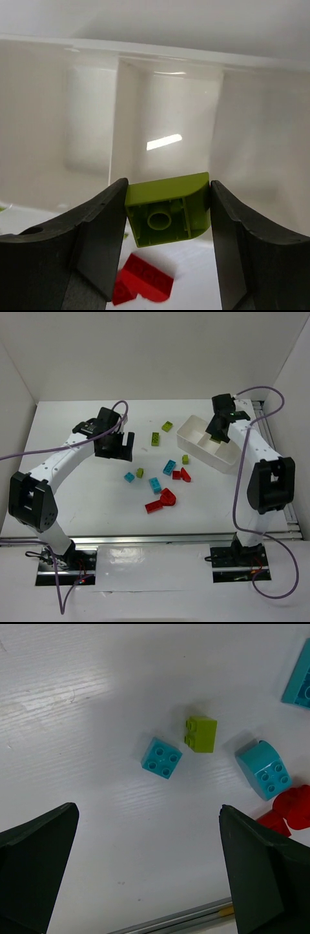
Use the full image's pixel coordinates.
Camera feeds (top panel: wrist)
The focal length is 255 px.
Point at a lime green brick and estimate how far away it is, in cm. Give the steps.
Position in the image: (172, 223)
Opposite edges: (165, 179), (175, 241)
Span in pixels = √((175 - 165)² + (241 - 179)²) = 63 px
Actual span ≈ 3.4 cm
Distance from the camera = focal length × actual span / span in pixels = 255 × 3.4 / 63 = 13.8 cm
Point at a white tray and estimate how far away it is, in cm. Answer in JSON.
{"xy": [44, 48], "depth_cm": 21.4}
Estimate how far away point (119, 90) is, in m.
0.22
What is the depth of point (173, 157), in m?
0.28
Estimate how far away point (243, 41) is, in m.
0.25
